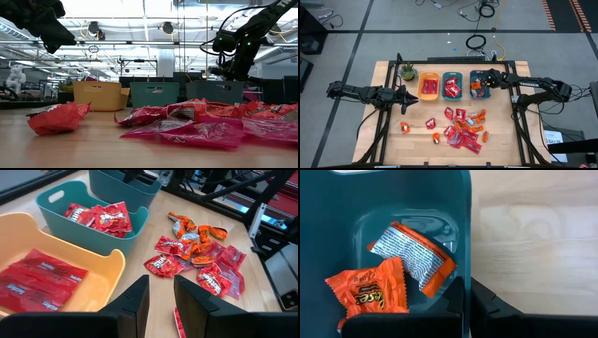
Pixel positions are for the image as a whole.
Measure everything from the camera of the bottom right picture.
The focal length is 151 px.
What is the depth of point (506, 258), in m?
0.137
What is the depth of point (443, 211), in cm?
14.9
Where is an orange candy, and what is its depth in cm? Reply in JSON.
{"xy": [365, 294], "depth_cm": 13.8}
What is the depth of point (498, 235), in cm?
14.0
